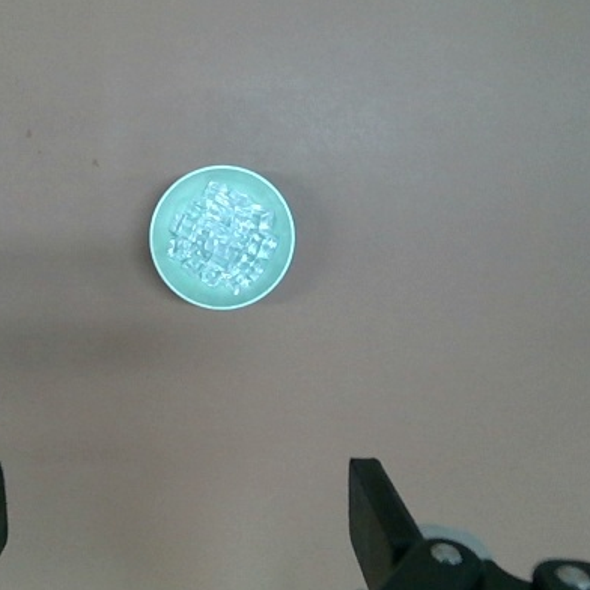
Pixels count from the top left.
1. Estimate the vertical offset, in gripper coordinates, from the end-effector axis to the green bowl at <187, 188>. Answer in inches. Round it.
In the gripper's frame, the vertical correction needed to align with the green bowl at <187, 188> is 3 inches up.
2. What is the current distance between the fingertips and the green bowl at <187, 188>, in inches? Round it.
The fingertips are 16 inches from the green bowl at <187, 188>.
